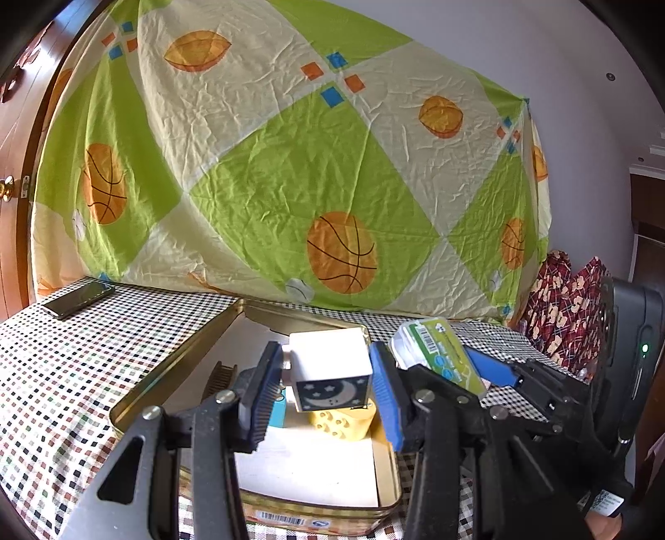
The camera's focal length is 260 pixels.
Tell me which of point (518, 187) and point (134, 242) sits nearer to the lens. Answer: point (134, 242)
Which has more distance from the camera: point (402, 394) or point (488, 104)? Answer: point (488, 104)
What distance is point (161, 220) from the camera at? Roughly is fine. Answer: 40 cm
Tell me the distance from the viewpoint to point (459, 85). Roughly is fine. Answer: 44 cm
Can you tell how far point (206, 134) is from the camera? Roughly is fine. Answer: 36 cm
